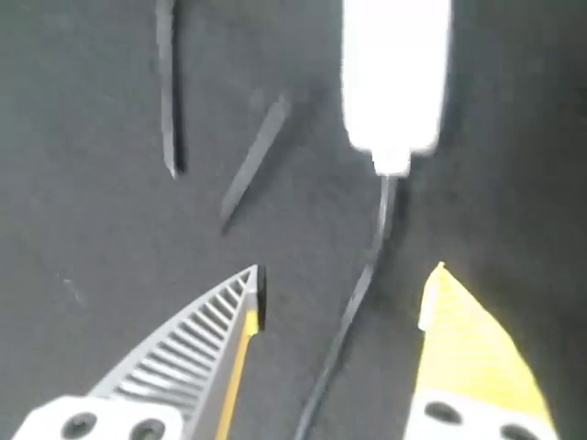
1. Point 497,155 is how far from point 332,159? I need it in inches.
2.2
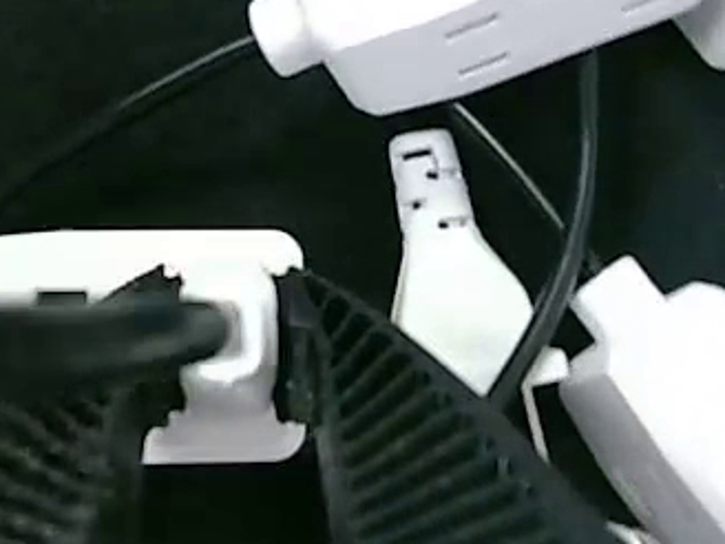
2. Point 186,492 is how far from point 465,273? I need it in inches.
1.9
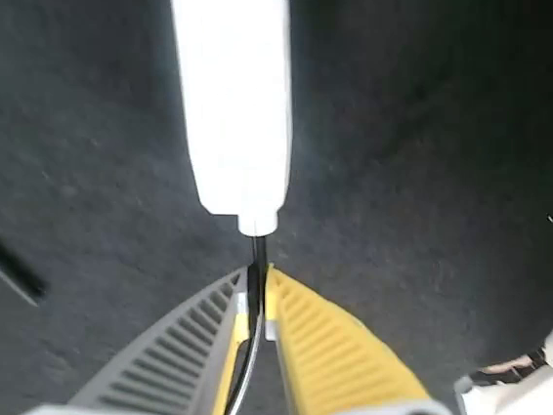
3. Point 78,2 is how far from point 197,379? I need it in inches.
3.5
